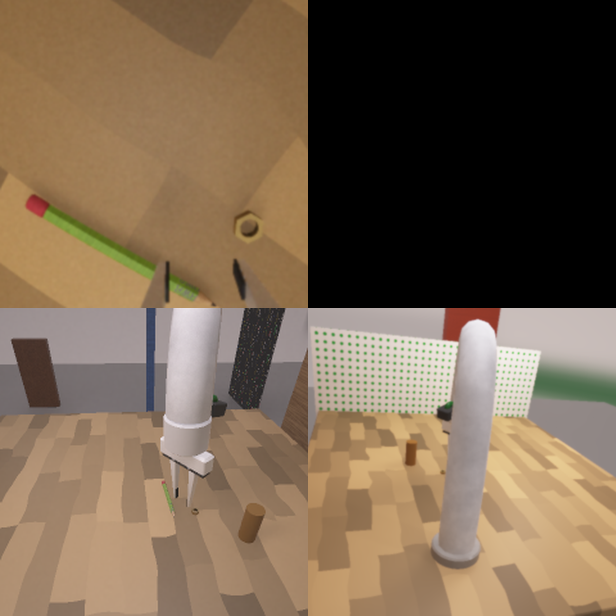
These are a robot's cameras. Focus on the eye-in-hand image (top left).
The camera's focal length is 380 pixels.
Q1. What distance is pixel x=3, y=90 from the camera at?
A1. 17.5 centimeters

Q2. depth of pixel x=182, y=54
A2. 17.0 centimeters

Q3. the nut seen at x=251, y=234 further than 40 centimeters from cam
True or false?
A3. false

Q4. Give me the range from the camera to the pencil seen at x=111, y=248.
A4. 17.3 centimeters

